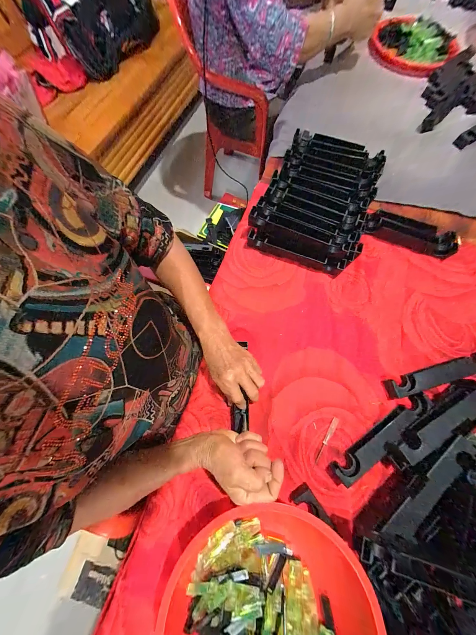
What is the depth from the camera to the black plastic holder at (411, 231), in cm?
44.6
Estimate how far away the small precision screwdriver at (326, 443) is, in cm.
34.9
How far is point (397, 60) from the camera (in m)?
0.623
